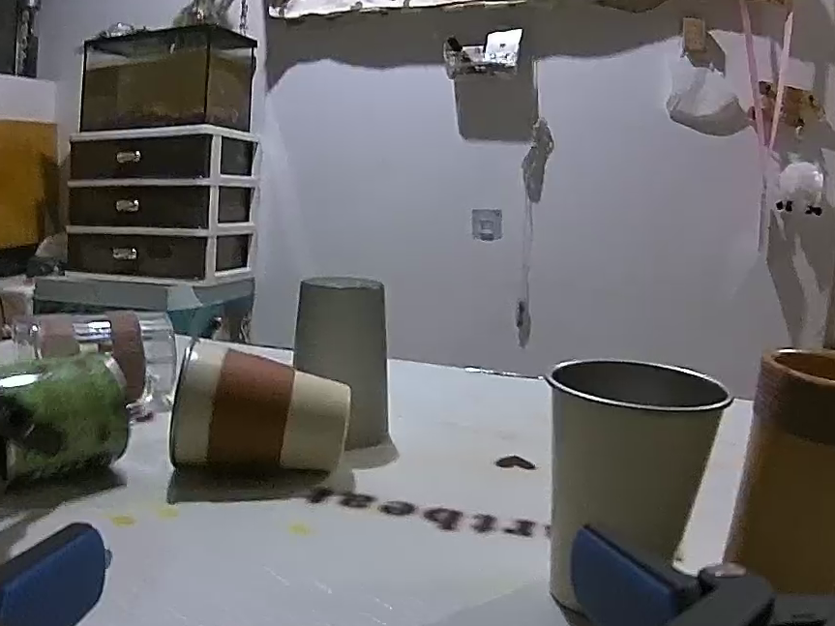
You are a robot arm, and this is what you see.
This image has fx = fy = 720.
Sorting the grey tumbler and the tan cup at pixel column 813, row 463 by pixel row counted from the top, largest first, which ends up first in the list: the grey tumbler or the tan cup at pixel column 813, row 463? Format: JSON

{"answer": "the tan cup"}

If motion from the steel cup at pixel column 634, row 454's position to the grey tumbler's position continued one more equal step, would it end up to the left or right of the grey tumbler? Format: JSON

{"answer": "left"}

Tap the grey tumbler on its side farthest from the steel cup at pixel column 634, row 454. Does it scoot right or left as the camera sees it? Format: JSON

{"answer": "right"}

